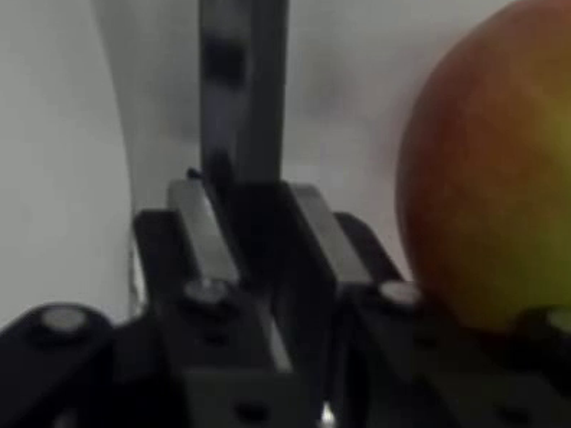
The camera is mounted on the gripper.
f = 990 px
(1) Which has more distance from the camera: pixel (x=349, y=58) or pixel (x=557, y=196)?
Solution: pixel (x=349, y=58)
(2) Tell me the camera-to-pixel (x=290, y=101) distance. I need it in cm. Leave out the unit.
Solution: 19.2
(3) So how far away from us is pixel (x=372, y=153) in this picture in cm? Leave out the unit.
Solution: 19.6
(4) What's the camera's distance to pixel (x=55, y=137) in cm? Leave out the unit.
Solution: 18.4
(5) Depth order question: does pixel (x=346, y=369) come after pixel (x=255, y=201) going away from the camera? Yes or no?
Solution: No
